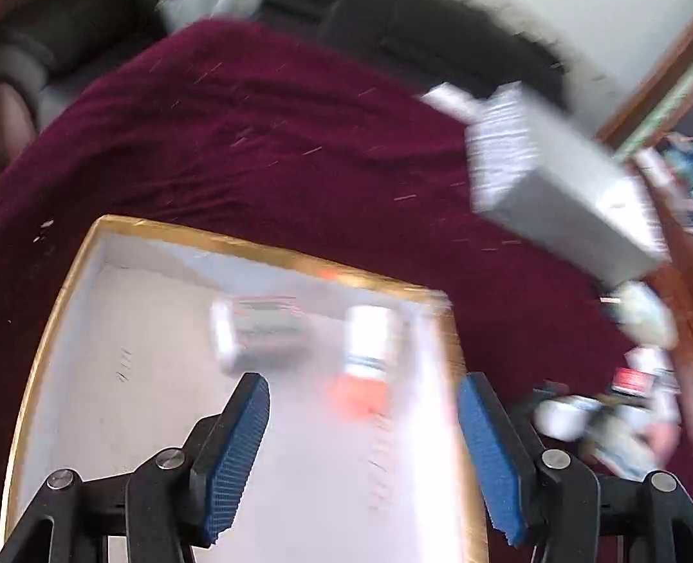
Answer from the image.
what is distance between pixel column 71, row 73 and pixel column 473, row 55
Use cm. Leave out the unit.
130
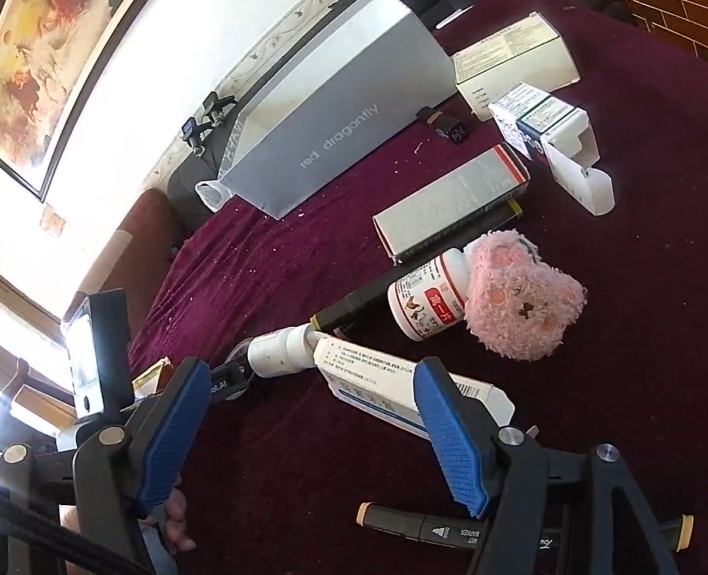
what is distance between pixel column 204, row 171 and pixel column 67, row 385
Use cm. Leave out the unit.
239
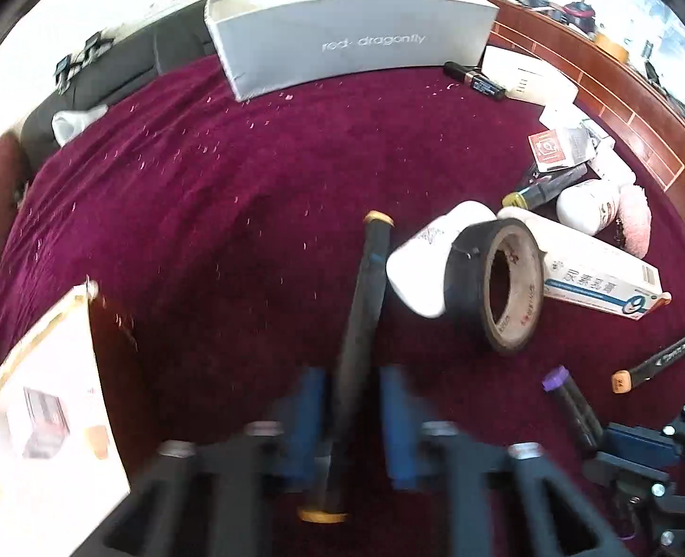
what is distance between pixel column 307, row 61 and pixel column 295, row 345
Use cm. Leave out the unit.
25
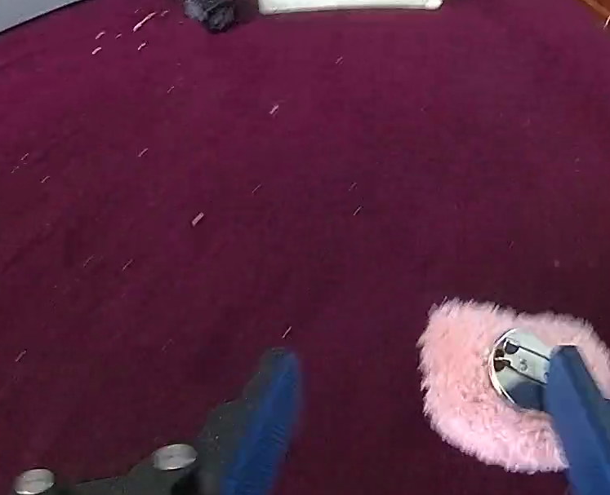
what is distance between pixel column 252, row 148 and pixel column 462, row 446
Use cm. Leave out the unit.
13
